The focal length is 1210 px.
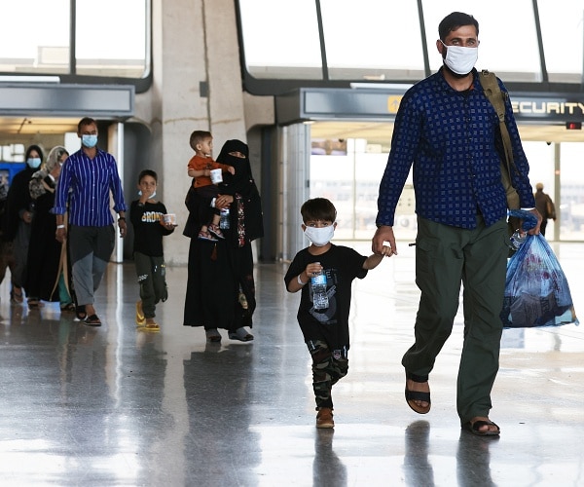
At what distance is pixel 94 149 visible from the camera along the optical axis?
973 cm

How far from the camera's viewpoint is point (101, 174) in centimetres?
965

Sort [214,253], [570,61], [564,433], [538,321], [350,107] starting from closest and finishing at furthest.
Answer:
[564,433]
[538,321]
[214,253]
[350,107]
[570,61]

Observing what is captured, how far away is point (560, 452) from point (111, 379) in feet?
9.30

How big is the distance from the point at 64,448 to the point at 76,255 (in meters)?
4.97

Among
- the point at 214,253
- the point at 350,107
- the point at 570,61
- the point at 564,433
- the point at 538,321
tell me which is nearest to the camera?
the point at 564,433

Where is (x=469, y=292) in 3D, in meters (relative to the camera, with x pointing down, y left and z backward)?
(0.21, -0.77, -5.24)

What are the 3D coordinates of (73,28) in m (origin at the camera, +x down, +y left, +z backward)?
(-3.73, 3.80, -21.11)

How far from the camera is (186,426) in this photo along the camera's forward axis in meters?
5.27

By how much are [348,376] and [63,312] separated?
15.8 feet

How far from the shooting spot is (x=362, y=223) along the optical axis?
31781mm

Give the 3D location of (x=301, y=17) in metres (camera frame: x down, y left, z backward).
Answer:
(-4.17, -0.17, -22.38)

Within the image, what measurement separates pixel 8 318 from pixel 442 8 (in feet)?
49.6

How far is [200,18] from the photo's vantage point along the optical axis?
19859mm

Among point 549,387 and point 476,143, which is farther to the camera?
point 549,387

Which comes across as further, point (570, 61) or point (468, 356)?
point (570, 61)

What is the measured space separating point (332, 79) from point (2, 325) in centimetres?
1342

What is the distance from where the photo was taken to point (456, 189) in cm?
512

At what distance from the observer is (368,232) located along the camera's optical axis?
3191 centimetres

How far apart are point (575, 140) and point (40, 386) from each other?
2546 centimetres

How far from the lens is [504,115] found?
17.0 feet

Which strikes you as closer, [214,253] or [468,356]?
[468,356]

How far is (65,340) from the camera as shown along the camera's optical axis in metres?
8.62
